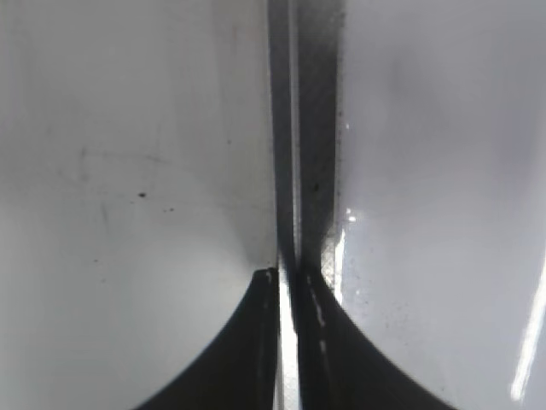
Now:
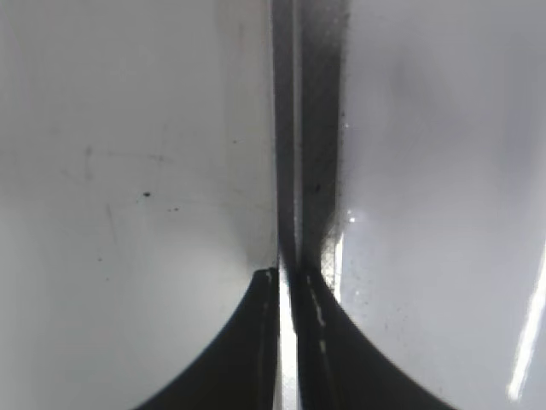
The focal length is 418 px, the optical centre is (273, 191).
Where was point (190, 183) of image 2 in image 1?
[189, 183]
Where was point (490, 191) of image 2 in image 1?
[490, 191]
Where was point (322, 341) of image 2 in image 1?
on the gripper
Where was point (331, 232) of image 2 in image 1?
[330, 232]
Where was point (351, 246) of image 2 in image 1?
[350, 245]
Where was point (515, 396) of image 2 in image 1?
[518, 395]
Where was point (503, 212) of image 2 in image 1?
[503, 211]
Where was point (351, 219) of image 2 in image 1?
[351, 219]
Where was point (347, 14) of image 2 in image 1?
[345, 15]
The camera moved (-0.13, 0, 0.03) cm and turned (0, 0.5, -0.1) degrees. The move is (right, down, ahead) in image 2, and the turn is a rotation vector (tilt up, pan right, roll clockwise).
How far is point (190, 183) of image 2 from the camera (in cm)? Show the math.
Match in image 1: (189, 183)
Lens distortion: small
Corrected for the turn = (189, 183) rotated by (0, -0.5, 0.1) degrees = (185, 183)
Shift in x = 185 - 190 = -5 px, too small to triangulate
Depth by eye ≈ 11.3 cm
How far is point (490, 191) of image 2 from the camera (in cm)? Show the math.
Match in image 1: (490, 191)
Lens distortion: small
Corrected for the turn = (490, 191) rotated by (0, -0.5, 0.1) degrees = (485, 191)
Shift in x = 485 - 490 = -5 px, too small to triangulate
Depth by eye ≈ 11.5 cm
